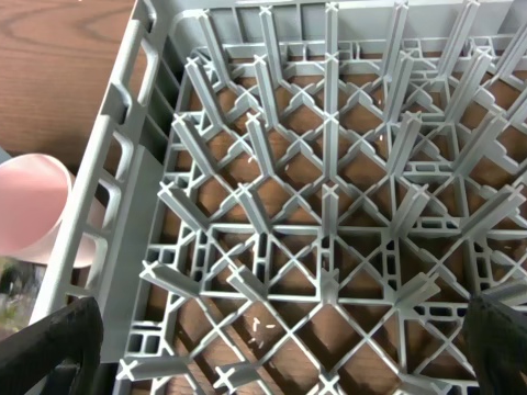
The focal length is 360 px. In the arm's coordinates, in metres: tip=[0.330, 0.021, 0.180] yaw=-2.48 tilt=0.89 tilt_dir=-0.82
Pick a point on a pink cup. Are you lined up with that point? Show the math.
Pink cup: at (19, 198)
Where the gripper would land if lowered straight down: (311, 352)
Error right in the image: about -0.199 m
Error up in the image: about 0.096 m
Image right, in the arm's axes = (cos(yaw), sin(yaw)) = (cos(-2.48), sin(-2.48)) = (-0.789, -0.614)
Image up, in the arm's axes = (-sin(yaw), cos(yaw)) = (0.614, -0.789)
Move = error right * image right + error up * image up = -0.199 * (-0.789, -0.614) + 0.096 * (0.614, -0.789) = (0.216, 0.046) m
Target = tip + move = (0.330, 0.021) + (0.216, 0.046) = (0.546, 0.067) m
Distance to move = sqrt(0.216^2 + 0.046^2) = 0.221 m
Lined up (within 0.02 m)? 0.221 >= 0.02, so no
